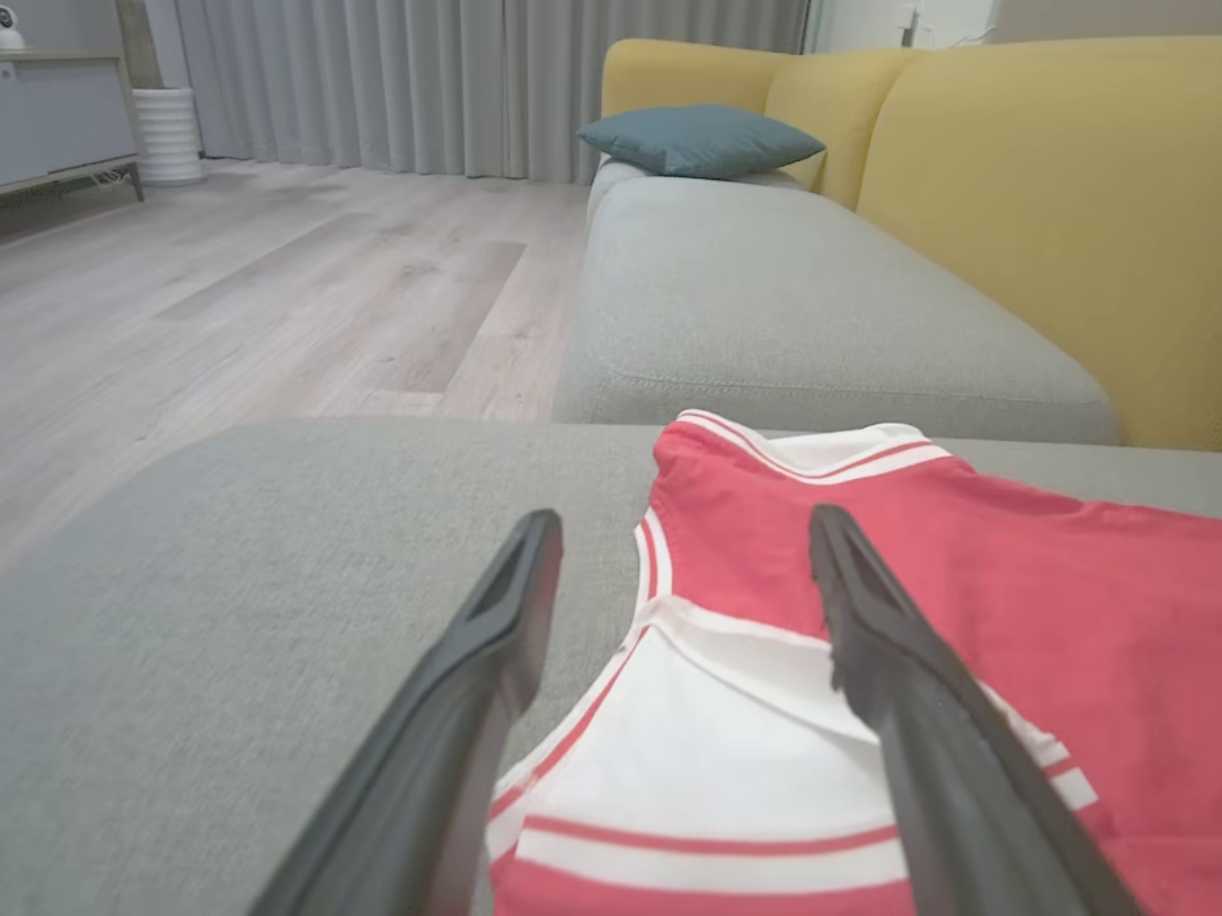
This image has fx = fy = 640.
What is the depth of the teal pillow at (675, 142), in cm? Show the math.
Actual size ≈ 62.4 cm
Edge pixels: (584, 142), (822, 142)
Size in pixels = 822 - 584 = 238 px
Distance from the camera = focal length × actual size / size in pixels = 640 × 62.4 / 238 = 167.8 cm
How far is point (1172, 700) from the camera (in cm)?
23.0
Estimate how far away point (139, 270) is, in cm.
167.4
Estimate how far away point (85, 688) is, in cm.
21.6
